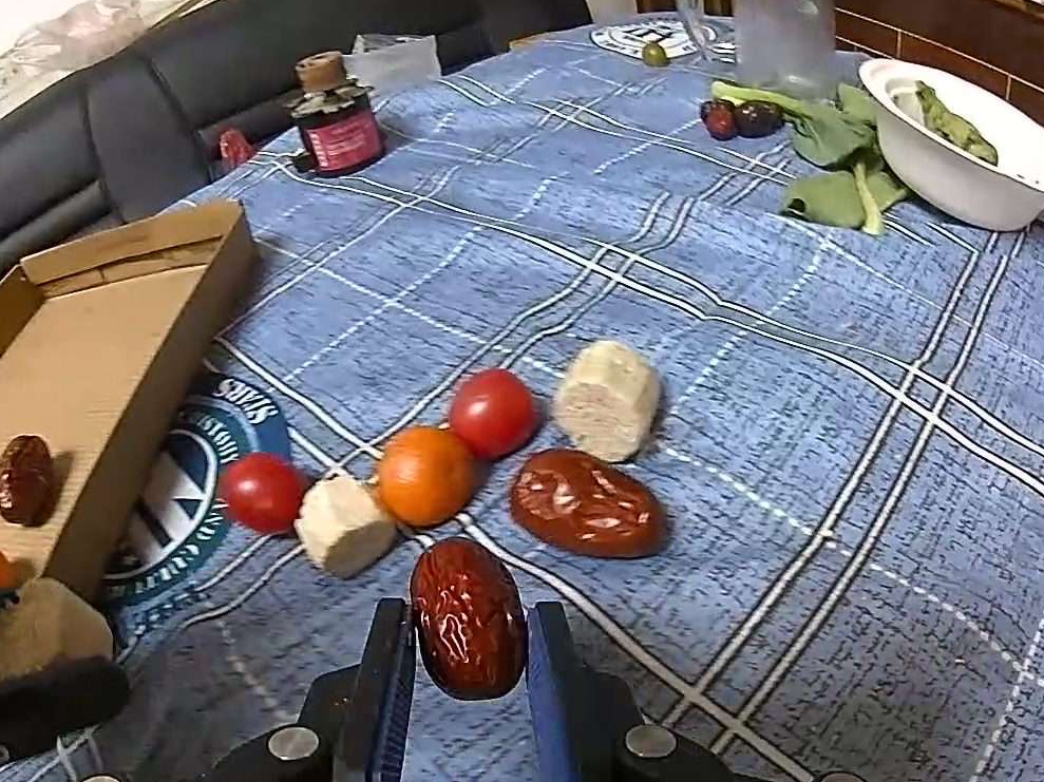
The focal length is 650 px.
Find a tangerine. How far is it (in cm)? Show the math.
Position in the image: (424, 476)
Edges: (388, 513), (462, 439)
Size in pixels = sqrt((462 - 388)^2 + (513 - 439)^2) = 105 px
Physical size ≈ 3.4 cm
Distance = focal length * physical size / size in pixels = 650 * 3.4 / 105 = 21.0 cm
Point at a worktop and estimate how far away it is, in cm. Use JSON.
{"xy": [871, 571], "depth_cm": 17.3}
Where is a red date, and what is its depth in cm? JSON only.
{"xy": [470, 618], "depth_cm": 11.7}
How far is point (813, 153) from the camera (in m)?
0.337
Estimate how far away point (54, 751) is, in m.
0.184
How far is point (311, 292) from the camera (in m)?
0.338
